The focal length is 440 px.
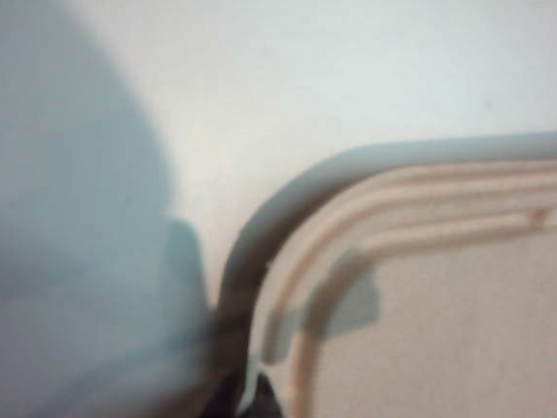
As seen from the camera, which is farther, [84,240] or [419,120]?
[419,120]

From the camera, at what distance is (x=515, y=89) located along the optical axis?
0.390 ft

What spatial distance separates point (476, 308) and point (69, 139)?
0.113 metres

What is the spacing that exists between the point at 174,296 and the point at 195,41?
2.11 inches

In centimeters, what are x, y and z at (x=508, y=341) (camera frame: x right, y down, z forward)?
(7.1, 4.1, 13.4)

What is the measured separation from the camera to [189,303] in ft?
0.324

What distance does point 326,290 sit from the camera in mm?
108

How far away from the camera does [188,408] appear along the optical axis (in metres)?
0.106

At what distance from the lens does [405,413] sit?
12.7cm

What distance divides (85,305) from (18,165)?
30 millimetres

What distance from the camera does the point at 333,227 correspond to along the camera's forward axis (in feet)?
0.343

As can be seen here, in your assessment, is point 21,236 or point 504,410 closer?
point 21,236

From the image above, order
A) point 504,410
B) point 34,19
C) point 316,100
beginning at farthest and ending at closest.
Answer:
point 504,410, point 316,100, point 34,19

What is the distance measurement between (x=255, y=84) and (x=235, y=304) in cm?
5.0

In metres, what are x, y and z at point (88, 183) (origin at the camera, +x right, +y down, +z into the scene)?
(-0.037, -0.005, 0.086)

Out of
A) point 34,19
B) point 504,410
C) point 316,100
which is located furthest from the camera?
point 504,410

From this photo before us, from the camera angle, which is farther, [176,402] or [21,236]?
[176,402]

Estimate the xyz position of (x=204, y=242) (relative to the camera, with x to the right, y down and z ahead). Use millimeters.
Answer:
(-16, 7, 97)

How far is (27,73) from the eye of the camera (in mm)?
78

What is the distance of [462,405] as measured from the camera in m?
0.134

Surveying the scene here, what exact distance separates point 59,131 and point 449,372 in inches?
4.71

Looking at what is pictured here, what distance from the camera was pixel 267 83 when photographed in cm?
9.4
